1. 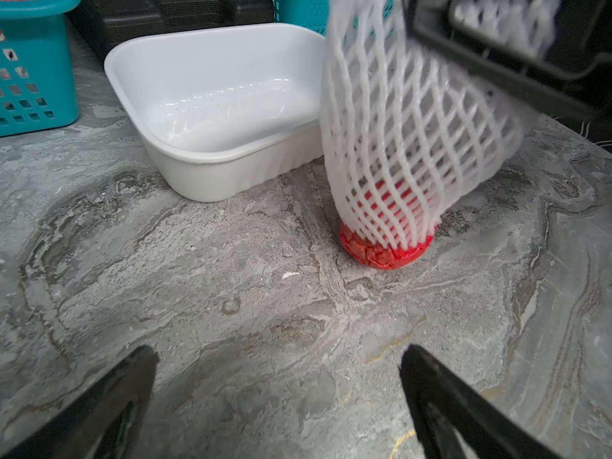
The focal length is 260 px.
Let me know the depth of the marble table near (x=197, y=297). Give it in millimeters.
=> 179
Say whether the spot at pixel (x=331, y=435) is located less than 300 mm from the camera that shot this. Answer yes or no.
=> yes
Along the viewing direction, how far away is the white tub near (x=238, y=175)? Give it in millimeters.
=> 197
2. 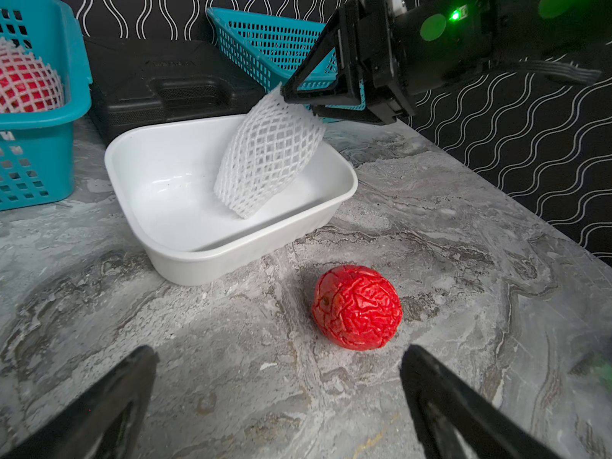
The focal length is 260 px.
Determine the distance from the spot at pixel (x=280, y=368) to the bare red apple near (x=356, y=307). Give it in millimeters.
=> 79
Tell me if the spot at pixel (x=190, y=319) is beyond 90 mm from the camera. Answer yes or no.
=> yes
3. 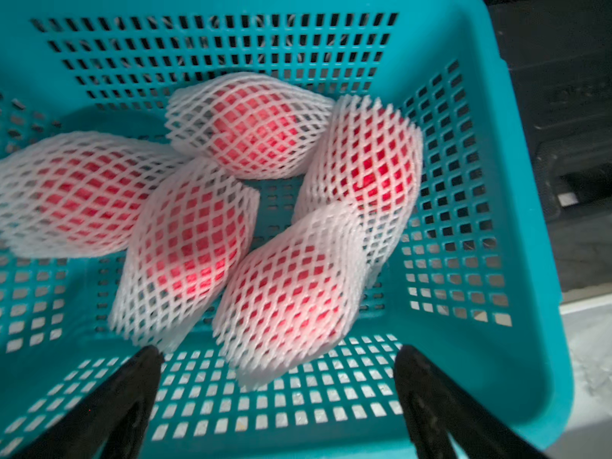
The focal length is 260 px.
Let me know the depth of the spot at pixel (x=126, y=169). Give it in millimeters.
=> 165
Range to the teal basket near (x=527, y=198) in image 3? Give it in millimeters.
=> 159
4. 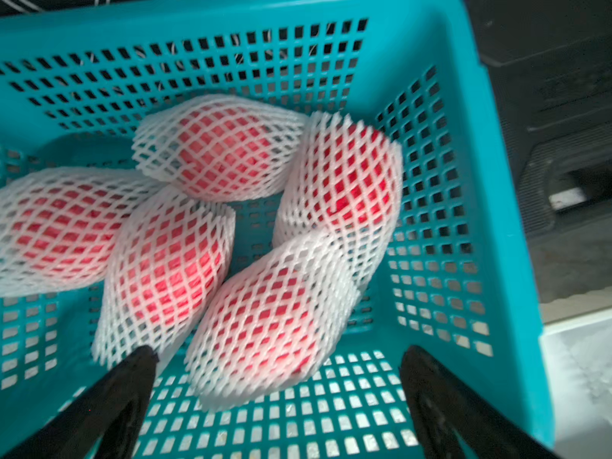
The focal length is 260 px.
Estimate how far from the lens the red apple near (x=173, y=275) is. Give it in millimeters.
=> 161
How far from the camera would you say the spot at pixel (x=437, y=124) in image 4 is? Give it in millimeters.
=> 173
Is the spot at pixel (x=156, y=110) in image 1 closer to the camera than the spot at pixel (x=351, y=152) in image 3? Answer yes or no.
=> no
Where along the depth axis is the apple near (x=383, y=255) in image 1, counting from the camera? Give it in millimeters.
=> 200
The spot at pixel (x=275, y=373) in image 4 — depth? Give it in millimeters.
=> 160
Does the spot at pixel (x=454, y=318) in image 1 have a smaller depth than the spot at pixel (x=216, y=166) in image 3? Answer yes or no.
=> no
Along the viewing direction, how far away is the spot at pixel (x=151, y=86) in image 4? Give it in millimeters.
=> 175
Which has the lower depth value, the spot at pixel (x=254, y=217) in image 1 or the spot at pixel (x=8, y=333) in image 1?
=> spot at pixel (x=8, y=333) in image 1
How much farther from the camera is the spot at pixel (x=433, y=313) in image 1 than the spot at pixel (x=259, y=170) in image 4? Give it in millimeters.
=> 45
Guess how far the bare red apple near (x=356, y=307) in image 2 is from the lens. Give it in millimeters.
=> 202
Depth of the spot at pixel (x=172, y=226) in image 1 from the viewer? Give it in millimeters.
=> 200
